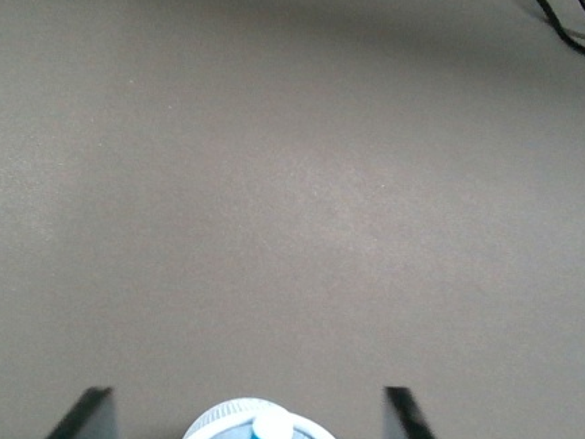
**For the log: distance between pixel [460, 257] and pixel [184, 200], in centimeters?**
Close to 18 centimeters.

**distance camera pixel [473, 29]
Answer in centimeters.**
That's 39 centimeters.

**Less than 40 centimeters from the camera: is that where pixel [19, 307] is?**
Yes.

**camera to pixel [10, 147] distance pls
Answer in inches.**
It's about 12 inches away.

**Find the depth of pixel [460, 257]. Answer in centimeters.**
35 centimeters, roughly.

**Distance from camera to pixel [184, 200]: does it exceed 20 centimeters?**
Yes.

